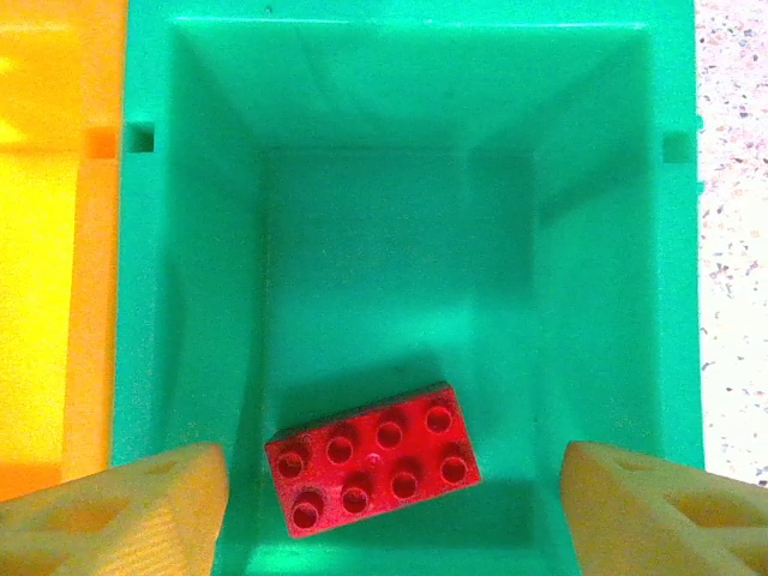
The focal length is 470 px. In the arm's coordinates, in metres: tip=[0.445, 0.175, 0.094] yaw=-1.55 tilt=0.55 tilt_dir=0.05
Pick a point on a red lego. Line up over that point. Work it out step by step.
Red lego: pixel (388, 456)
Going straight down, the gripper lands at: (394, 418)
Gap right in the picture ≈ -0.002 m
Gap up in the picture ≈ -0.012 m
Picture right, in the arm's axes = (cos(yaw), sin(yaw)) = (cos(-1.55), sin(-1.55)) = (0.021, -1.000)
Picture up, in the arm's axes = (-sin(yaw), cos(yaw)) = (1.000, 0.021)
Move = gap right * picture right + gap up * picture up = -0.002 * (0.021, -1.000) + (-0.012) * (1.000, 0.021) = (-0.012, 0.002) m
New position = tip + move = (0.445, 0.175) + (-0.012, 0.002) = (0.433, 0.177) m
Length of the move = sqrt((-0.012)^2 + 0.002^2) = 0.012 m
Lined up before moving (within 0.02 m)? 0.012 < 0.02, so yes
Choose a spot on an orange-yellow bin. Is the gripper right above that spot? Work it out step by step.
Orange-yellow bin: pixel (63, 47)
Going straight down, the gripper lands at: (394, 418)
Gap right in the picture ≈ -0.075 m
Gap up in the picture ≈ 0.094 m
Picture right, in the arm's axes = (cos(yaw), sin(yaw)) = (cos(-1.55), sin(-1.55)) = (0.021, -1.000)
Picture up, in the arm's axes = (-sin(yaw), cos(yaw)) = (1.000, 0.021)
Move = gap right * picture right + gap up * picture up = -0.075 * (0.021, -1.000) + 0.094 * (1.000, 0.021) = (0.092, 0.077) m
New position = tip + move = (0.445, 0.175) + (0.092, 0.077) = (0.537, 0.252) m
Length of the move = sqrt(0.092^2 + 0.077^2) = 0.120 m
Lined up (within 0.02 m)? 0.120 >= 0.02, so no
